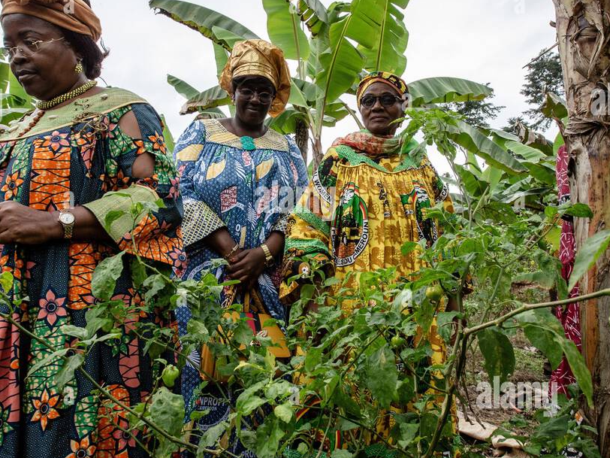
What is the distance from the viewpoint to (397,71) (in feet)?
16.2

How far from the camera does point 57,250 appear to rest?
1.50 meters

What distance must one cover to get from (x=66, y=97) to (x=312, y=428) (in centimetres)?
142

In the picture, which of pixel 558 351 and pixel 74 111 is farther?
pixel 74 111

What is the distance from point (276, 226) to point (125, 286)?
1.01m

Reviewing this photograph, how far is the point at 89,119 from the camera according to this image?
164 cm

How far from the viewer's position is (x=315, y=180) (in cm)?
227

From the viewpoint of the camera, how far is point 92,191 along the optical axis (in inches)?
63.3

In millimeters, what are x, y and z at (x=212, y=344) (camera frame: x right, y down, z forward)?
(-228, 282, 1168)

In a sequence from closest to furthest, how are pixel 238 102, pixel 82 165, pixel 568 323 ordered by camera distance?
pixel 82 165 → pixel 568 323 → pixel 238 102

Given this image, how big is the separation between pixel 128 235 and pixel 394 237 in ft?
3.79

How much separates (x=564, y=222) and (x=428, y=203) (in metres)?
0.63

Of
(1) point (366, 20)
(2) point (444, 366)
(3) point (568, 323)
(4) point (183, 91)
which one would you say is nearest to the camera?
(2) point (444, 366)

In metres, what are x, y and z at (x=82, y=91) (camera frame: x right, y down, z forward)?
(-0.81, -0.50, 1.74)

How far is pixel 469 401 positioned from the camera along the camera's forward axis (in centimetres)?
105

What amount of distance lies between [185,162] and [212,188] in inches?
11.1

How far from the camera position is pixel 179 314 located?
2240 millimetres

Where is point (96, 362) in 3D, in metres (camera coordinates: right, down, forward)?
(-0.62, 0.40, 1.42)

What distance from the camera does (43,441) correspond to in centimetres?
131

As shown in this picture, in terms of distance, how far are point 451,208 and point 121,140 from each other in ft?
4.54

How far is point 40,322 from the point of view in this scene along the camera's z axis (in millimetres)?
1392

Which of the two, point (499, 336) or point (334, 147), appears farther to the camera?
point (334, 147)
